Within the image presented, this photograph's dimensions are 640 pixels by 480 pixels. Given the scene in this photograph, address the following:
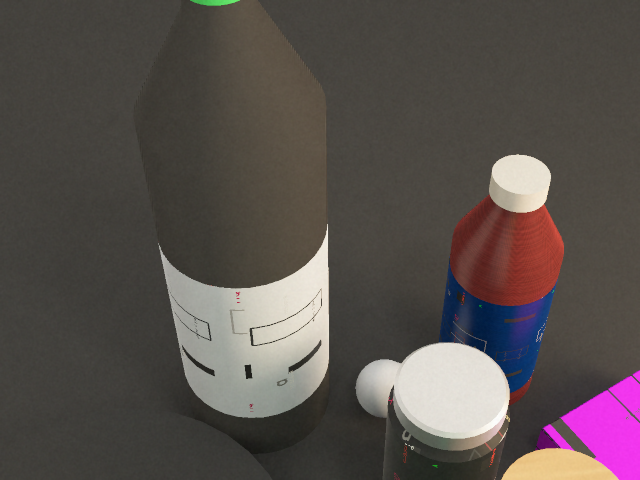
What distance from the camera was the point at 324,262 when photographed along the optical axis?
0.493 meters

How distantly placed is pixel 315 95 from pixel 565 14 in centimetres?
53.8

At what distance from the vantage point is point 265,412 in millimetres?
540

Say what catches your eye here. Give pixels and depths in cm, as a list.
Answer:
- bottle (505,271): 50.2 cm

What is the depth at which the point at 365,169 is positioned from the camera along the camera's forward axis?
744 mm

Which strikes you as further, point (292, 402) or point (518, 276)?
point (292, 402)

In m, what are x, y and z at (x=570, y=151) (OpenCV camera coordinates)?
(0.200, -0.071, 0.755)

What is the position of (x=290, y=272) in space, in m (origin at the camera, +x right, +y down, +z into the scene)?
(-0.014, 0.016, 0.463)

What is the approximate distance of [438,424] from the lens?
1.484 ft

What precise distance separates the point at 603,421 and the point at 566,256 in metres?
0.158

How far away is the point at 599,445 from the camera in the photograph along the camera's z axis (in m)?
0.541

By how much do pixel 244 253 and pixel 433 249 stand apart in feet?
0.887

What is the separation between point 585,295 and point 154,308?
0.297 m

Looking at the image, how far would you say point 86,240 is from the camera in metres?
0.695

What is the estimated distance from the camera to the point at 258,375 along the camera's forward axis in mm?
513

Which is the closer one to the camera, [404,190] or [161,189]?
[161,189]

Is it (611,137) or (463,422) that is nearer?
(463,422)

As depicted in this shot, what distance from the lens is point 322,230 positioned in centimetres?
47.2
